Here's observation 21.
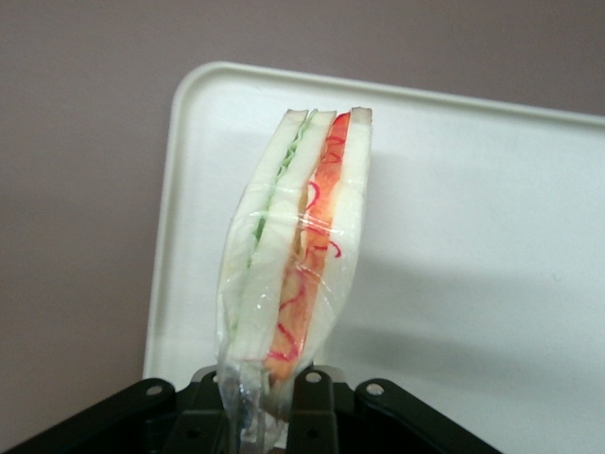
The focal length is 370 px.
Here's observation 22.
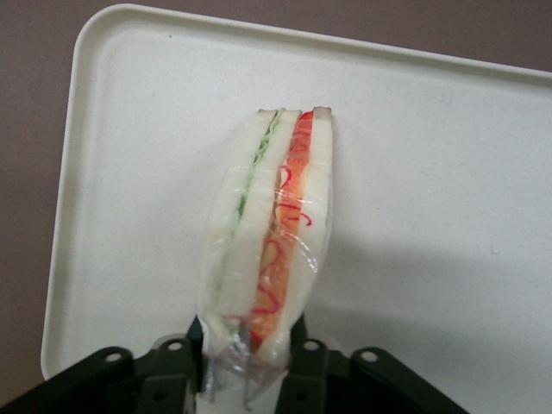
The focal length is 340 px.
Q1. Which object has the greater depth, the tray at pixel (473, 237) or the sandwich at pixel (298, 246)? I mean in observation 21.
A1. The tray

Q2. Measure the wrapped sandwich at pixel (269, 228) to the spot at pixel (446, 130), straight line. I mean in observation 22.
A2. 14.2 cm

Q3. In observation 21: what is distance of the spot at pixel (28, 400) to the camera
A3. 30.0 cm

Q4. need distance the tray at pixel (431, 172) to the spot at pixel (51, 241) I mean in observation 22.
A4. 25.8 cm

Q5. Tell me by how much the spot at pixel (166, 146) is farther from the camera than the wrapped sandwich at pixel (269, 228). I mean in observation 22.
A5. 8.8 cm

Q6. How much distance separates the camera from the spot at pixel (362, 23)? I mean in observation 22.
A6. 20.2 cm

